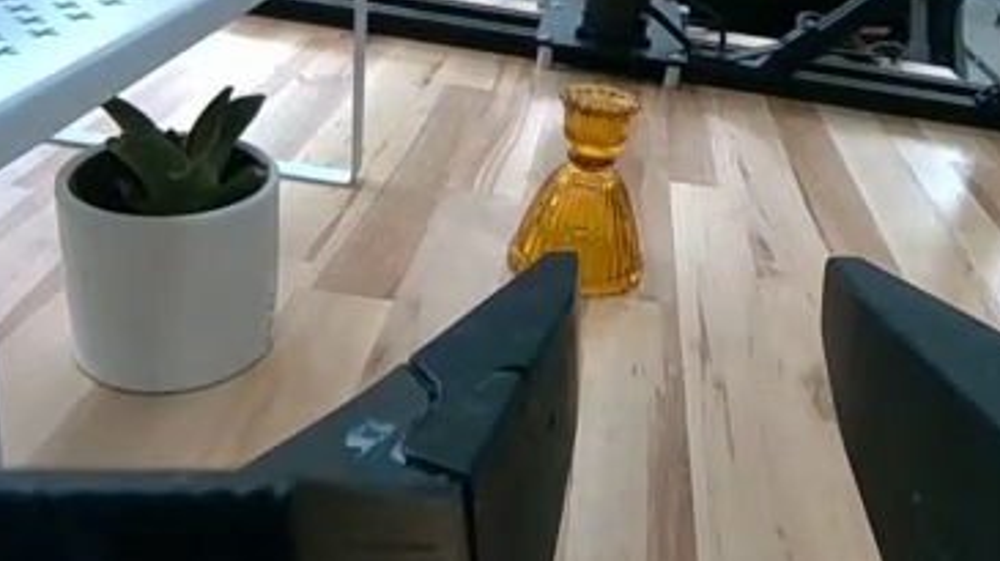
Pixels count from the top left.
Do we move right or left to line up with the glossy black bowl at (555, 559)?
No glossy black bowl in view.

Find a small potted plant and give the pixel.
(168, 244)

